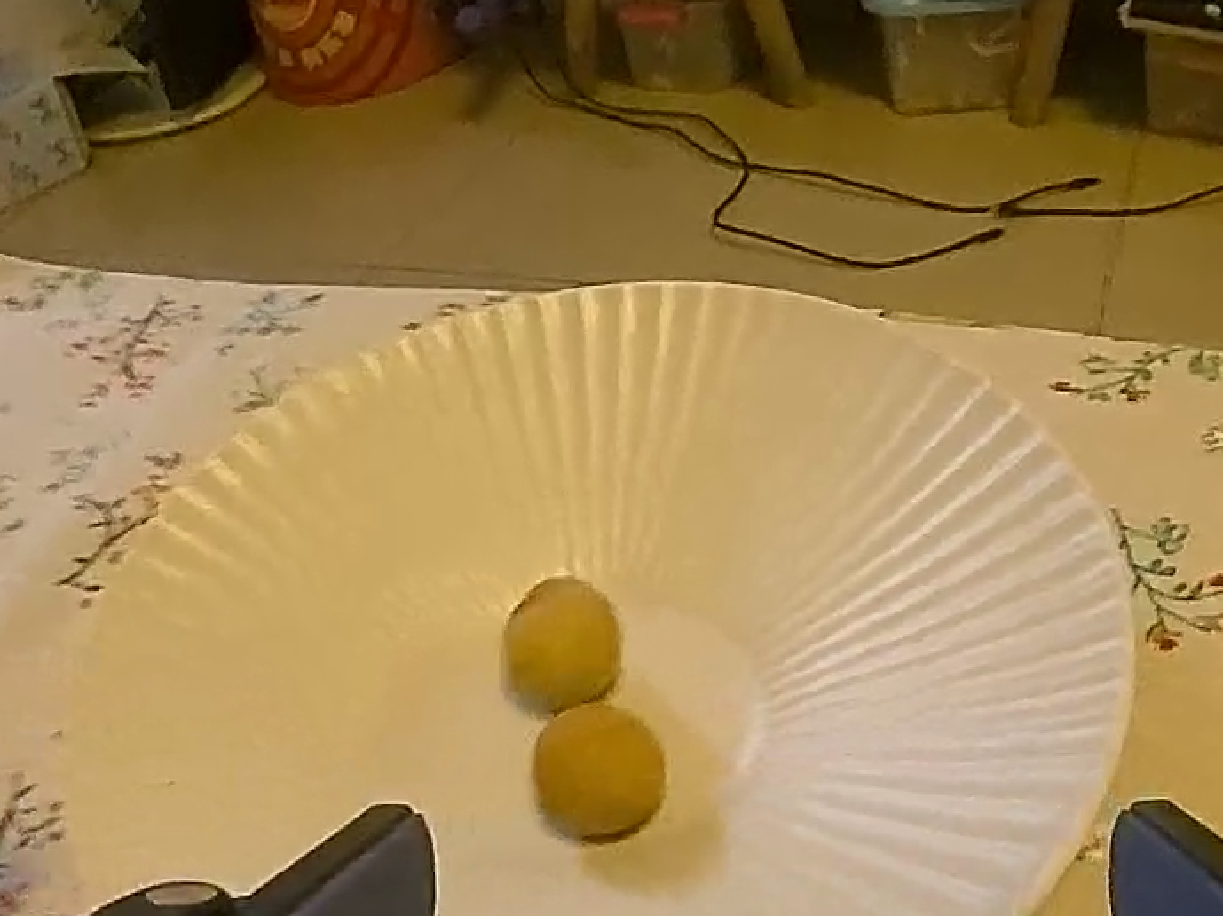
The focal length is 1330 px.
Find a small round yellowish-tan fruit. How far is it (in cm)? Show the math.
Location: (599, 764)
Edges: (599, 703), (599, 840)
Span in the image = 840 − 703 = 137 px
Actual span ≈ 2.6 cm
Distance from the camera = focal length × actual span ÷ span in the image = 1330 × 2.6 ÷ 137 = 25.2 cm
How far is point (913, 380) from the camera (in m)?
0.29
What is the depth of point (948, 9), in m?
1.09
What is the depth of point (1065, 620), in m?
0.24
